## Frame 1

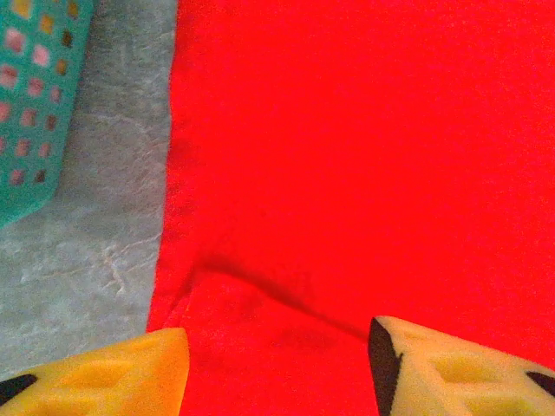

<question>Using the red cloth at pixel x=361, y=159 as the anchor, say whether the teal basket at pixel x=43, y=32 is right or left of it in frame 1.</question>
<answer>Left.</answer>
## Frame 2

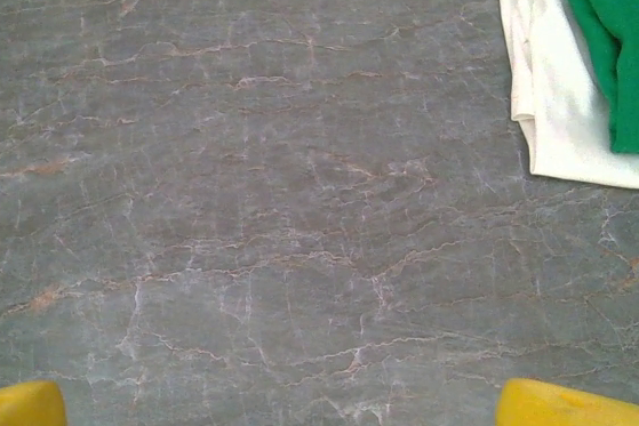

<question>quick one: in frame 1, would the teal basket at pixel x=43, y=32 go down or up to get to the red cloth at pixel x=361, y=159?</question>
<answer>Down.</answer>
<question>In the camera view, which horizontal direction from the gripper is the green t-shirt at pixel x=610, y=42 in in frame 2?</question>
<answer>Right.</answer>
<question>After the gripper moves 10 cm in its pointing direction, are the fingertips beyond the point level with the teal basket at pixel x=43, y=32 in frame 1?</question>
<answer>Yes.</answer>
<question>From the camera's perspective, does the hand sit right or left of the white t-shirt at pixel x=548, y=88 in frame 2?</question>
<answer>Left.</answer>
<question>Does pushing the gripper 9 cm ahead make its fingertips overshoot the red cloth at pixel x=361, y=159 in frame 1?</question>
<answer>Yes.</answer>
